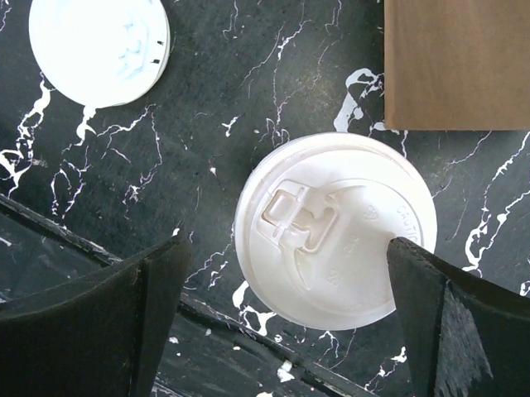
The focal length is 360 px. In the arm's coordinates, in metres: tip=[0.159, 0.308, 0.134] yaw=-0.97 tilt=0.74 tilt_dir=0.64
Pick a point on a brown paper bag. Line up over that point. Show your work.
Brown paper bag: at (500, 64)
Going straight down, the gripper lands at: (285, 244)
Offset right in the image: about 0.074 m
Offset up in the image: about 0.068 m
Image right, in the arm's axes = (cos(yaw), sin(yaw)) = (cos(-0.97), sin(-0.97)) = (0.565, -0.825)
Image up, in the arm's axes = (-sin(yaw), cos(yaw)) = (0.825, 0.565)
Move = offset right * image right + offset up * image up = 0.074 * (0.565, -0.825) + 0.068 * (0.825, 0.565) = (0.098, -0.023) m
Goal = tip + move = (0.159, 0.308) + (0.098, -0.023) = (0.257, 0.285) m
Length of the move = sqrt(0.098^2 + (-0.023)^2) = 0.101 m
Lined up before moving (within 0.02 m)? 0.101 >= 0.02, so no
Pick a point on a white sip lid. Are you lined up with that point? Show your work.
White sip lid: at (336, 198)
Going straight down, the gripper lands at: (285, 244)
Offset right in the image: about 0.021 m
Offset up in the image: about 0.020 m
Image right, in the arm's axes = (cos(yaw), sin(yaw)) = (cos(-0.97), sin(-0.97)) = (0.565, -0.825)
Image up, in the arm's axes = (-sin(yaw), cos(yaw)) = (0.825, 0.565)
Move = offset right * image right + offset up * image up = 0.021 * (0.565, -0.825) + 0.020 * (0.825, 0.565) = (0.028, -0.006) m
Goal = tip + move = (0.159, 0.308) + (0.028, -0.006) = (0.187, 0.302) m
Length of the move = sqrt(0.028^2 + (-0.006)^2) = 0.029 m
Lined up (within 0.02 m)? 0.029 >= 0.02, so no
